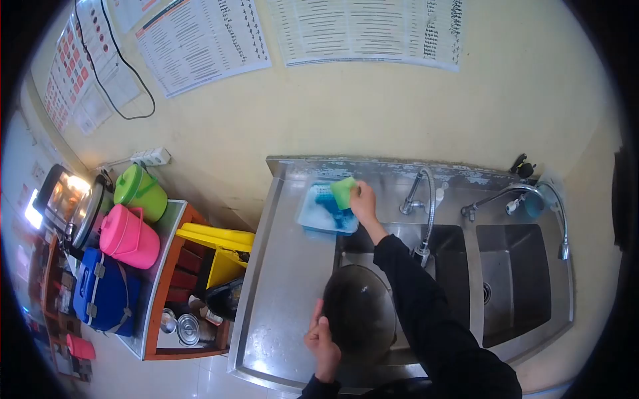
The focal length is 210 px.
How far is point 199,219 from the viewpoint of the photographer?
91.3 centimetres

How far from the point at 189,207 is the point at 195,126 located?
1.289ft

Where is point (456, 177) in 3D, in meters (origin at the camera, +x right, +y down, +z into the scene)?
(0.604, -0.086, 0.725)

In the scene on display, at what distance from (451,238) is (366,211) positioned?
1.644 ft

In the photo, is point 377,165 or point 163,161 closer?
point 377,165

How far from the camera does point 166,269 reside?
0.681 m

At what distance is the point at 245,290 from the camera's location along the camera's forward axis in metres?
0.557

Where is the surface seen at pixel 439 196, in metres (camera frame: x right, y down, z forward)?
(0.383, -0.004, 0.549)

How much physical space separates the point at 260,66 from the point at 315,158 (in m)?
0.349

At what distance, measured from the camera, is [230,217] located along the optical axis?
3.980ft

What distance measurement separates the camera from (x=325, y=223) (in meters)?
0.618

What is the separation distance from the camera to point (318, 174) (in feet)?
2.424

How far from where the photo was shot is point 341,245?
828 mm

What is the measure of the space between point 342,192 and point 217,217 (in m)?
1.006

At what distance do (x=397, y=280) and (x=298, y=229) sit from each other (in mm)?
393

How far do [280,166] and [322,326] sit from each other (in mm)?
583

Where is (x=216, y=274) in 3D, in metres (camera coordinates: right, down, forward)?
(-0.513, 0.397, 0.928)

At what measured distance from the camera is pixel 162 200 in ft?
2.521

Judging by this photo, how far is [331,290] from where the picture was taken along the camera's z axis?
1.490 feet

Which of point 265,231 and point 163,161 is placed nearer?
point 265,231
